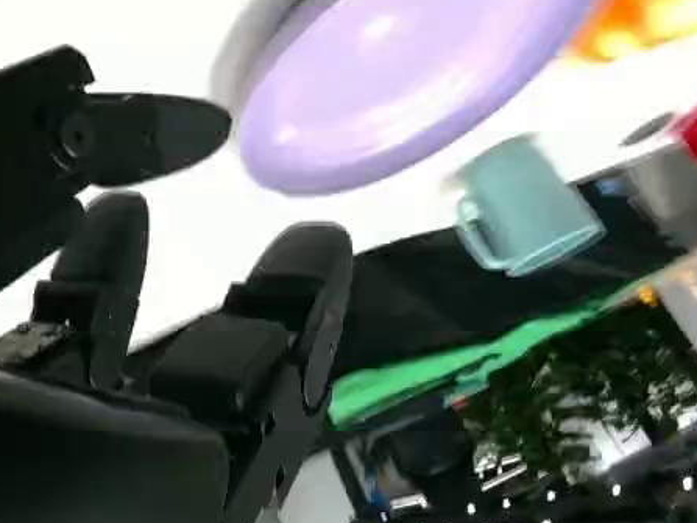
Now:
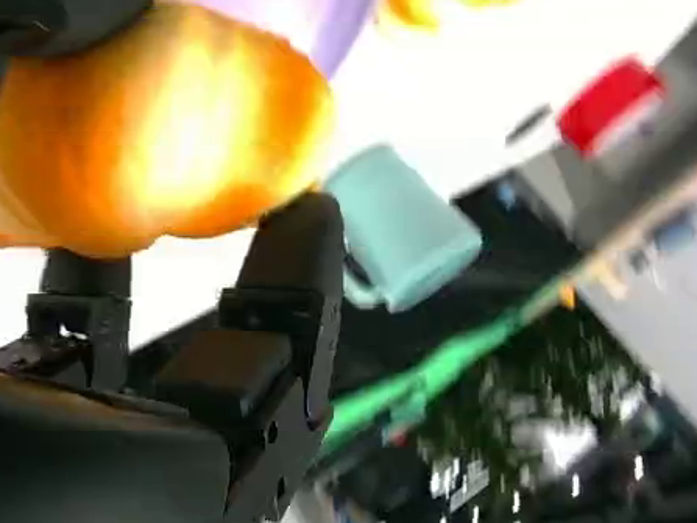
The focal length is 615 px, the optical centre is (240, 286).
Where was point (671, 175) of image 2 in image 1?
out of view
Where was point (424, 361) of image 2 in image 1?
[503, 332]
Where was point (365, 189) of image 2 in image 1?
[504, 176]
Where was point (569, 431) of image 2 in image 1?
[621, 429]
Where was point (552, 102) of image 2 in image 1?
[676, 113]
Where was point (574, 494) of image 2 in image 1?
[614, 494]
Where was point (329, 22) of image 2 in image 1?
[528, 53]
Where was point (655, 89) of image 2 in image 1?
out of view
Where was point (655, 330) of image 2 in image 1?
out of view
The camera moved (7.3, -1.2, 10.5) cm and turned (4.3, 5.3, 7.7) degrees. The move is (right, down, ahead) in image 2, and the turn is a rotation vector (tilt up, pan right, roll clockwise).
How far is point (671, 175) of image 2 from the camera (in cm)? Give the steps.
Same point in image 1: out of view, so can't triangulate
Estimated depth ~ 177.8 cm
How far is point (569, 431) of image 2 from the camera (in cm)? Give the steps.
Same point in image 1: (621, 429)
Lens distortion: small
With the camera's turn undone = (621, 429) rotated by (-4.3, -5.3, -7.7) degrees = (570, 422)
Disparity in y = 422 - 431 = -9 px, too small to triangulate
Estimated depth ~ 396.3 cm
